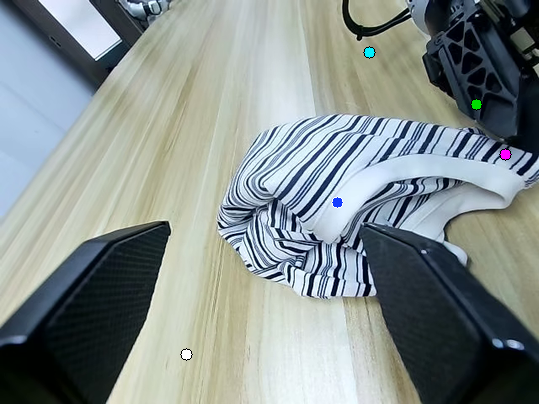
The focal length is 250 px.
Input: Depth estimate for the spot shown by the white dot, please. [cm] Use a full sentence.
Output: In this image, the depth of the spot shown by the white dot is roughly 21.2 centimeters.
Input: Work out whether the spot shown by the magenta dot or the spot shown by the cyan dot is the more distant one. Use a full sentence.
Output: Between the spot shown by the magenta dot and the spot shown by the cyan dot, the greater distance from the camera belongs to the spot shown by the cyan dot.
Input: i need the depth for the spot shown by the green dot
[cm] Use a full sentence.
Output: Along the camera's viewing axis, the spot shown by the green dot is 16.8 centimeters out.
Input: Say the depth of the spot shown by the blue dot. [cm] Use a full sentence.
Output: From the lens, the spot shown by the blue dot is about 15.7 centimeters away.
